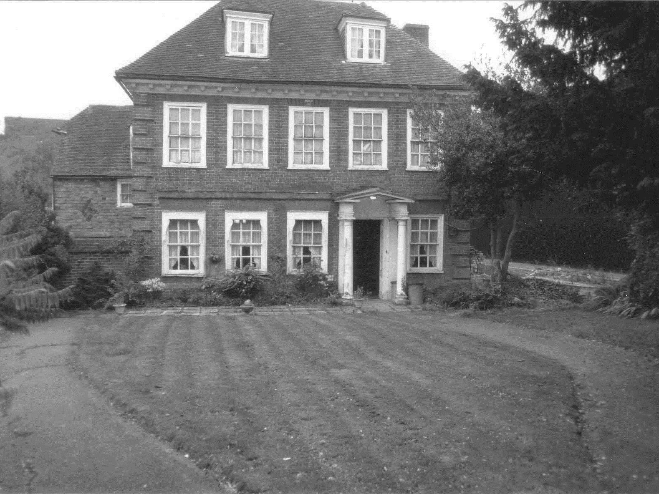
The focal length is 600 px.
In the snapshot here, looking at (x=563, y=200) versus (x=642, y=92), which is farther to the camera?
(x=563, y=200)

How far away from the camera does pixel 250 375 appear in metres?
9.01

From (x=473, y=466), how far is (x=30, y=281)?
4.35 metres

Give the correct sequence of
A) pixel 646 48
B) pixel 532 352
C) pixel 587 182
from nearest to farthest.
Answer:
pixel 646 48
pixel 587 182
pixel 532 352

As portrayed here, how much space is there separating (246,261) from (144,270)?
9.71ft

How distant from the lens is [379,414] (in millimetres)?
7173

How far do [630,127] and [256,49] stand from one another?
13.8 metres

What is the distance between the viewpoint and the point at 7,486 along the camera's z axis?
5321mm

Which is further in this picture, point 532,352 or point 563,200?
point 563,200

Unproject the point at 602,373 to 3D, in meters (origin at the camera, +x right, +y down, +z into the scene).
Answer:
(4.00, 1.85, 8.95)

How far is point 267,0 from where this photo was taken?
21.1 metres

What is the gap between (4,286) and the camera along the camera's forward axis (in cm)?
460

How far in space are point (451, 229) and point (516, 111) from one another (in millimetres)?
10980

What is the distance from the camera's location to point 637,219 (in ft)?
28.2

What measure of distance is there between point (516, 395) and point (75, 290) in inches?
479

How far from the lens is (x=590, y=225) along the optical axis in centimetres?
2242

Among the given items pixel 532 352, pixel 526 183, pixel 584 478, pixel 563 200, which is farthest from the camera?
pixel 563 200

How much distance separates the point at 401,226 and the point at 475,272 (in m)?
6.43

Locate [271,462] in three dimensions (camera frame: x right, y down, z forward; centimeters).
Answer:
(-56, 209, 585)

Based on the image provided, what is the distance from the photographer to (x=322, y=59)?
19.0 meters

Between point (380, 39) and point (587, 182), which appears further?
point (380, 39)

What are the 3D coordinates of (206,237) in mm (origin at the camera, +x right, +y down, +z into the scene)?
(-3625, -277, 17681)

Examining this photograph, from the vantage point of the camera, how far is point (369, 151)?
725 inches
